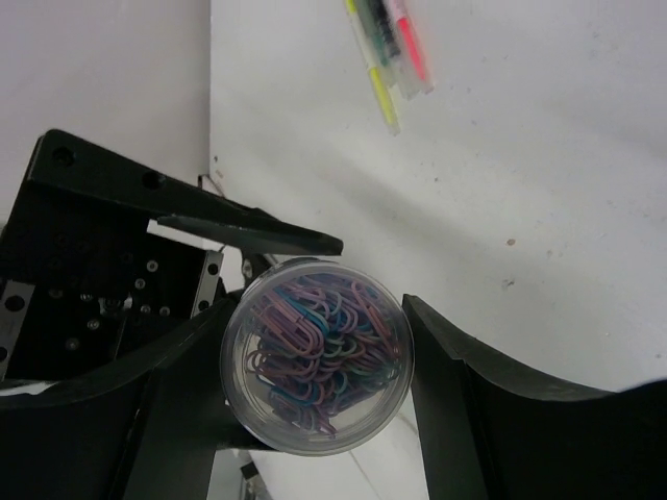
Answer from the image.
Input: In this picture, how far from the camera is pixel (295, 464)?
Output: 63.2 centimeters
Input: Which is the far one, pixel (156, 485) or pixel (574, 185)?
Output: Pixel (574, 185)
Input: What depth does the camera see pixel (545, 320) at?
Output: 24.5 centimeters
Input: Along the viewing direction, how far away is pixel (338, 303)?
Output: 13.1 centimeters
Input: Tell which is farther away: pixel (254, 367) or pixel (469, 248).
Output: Pixel (469, 248)
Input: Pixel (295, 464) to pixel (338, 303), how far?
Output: 59.2 centimeters
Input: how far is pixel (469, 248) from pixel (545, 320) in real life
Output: 6.6 centimeters
